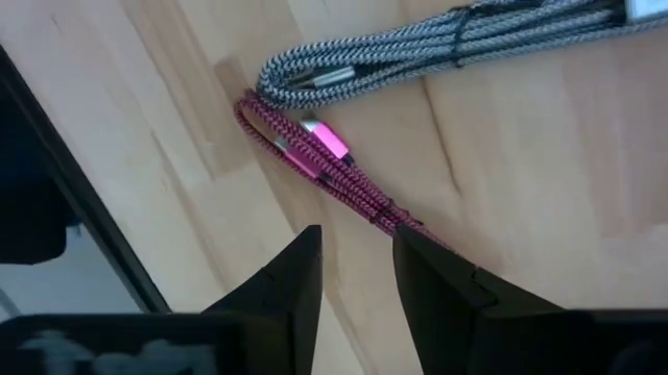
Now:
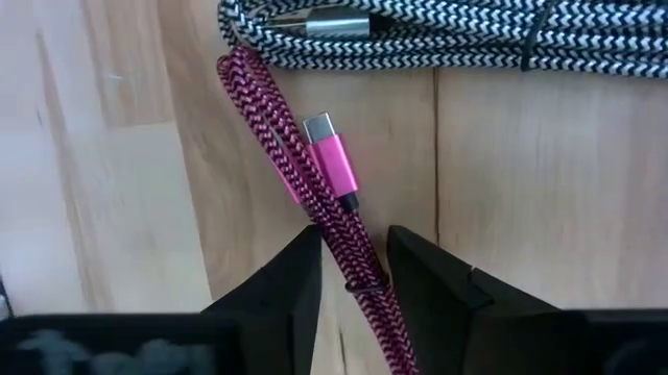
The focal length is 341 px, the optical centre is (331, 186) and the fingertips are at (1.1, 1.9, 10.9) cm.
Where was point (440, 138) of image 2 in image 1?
[438, 117]
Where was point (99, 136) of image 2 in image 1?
[208, 186]
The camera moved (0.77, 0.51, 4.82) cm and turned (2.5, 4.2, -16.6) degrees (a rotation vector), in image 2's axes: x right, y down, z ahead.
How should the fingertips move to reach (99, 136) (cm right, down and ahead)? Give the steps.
In image 1: (208, 186)
Lens distortion: small
Corrected for the turn = (208, 186) rotated by (-2.5, -4.2, 16.6) degrees = (183, 161)
Parallax in x = 183 - 99 = 84 px
Pixels from centre = 183 - 331 = -148 px
Depth = (focal length × move right - pixels from centre × move ahead) / parallax = (341 × 0.77 - (-148) × 4.82) / 84 = (262.57 - (-713.36)) / 84 = 975.93 / 84 = 11.6 cm
Right of the camera = (x - centre x) × depth / focal length = (99 - 331) × 11.6 / 341 = -7.9 cm
Down from the camera = (y - centre y) × depth / focal length = (136 - 186) × 11.6 / 341 = -1.7 cm
From the fingertips = (right, down, depth) - fingertips = (-7.9, -1.7, 11.6) - (1.1, 1.9, 10.9) = (-9.0, -3.6, 0.7) cm
Would closing now pinch that exact spot? no
